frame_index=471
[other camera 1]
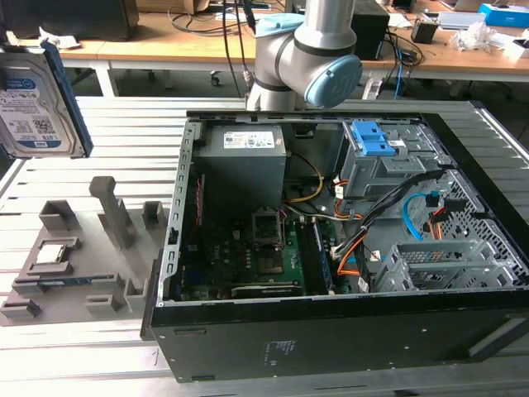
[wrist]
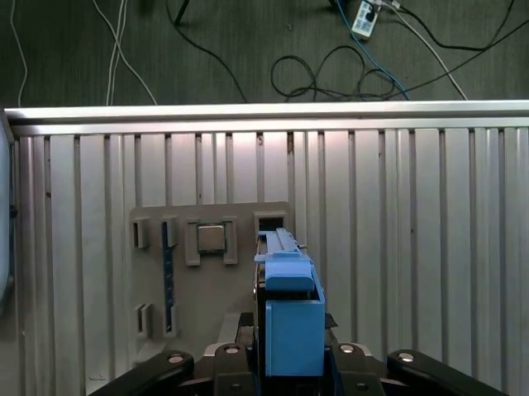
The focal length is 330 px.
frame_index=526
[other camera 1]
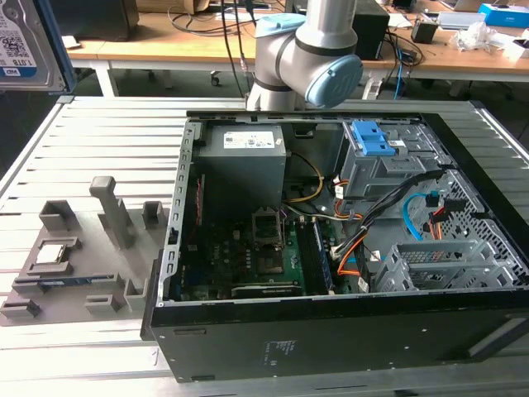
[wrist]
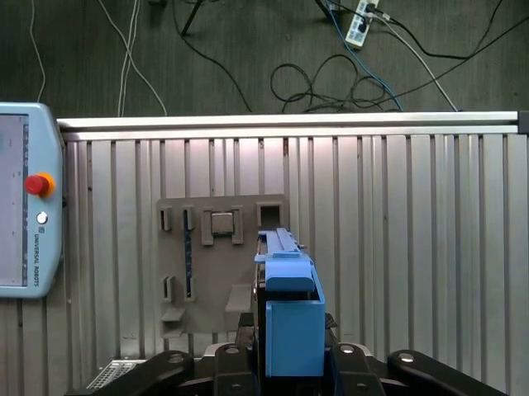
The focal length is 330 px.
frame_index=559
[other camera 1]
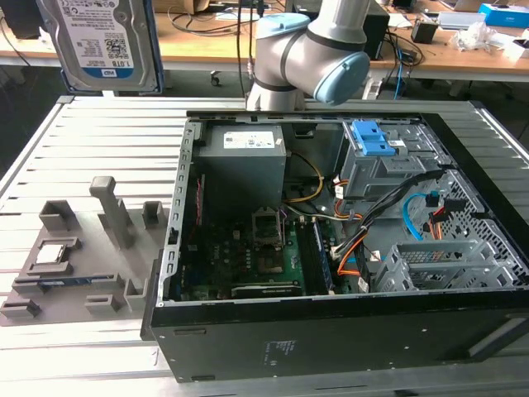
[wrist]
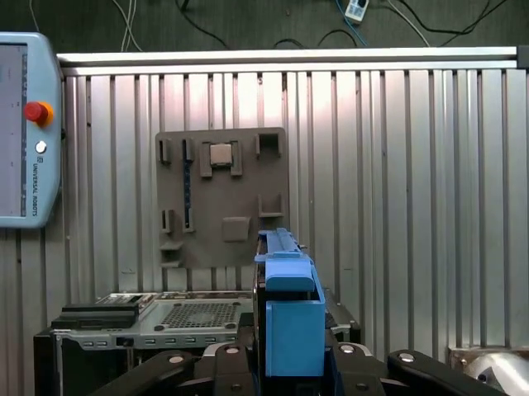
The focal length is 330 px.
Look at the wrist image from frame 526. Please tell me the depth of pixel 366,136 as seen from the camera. 533 mm
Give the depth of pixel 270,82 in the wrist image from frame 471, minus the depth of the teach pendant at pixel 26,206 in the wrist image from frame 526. 768 mm
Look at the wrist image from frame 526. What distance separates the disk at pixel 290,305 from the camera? 116 mm
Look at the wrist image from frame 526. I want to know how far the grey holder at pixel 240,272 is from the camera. 524 mm
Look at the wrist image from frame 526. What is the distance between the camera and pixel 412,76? 1375 mm
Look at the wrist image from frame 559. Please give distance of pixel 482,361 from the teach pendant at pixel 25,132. 795 mm
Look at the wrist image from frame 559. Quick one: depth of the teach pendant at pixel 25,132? 494 mm
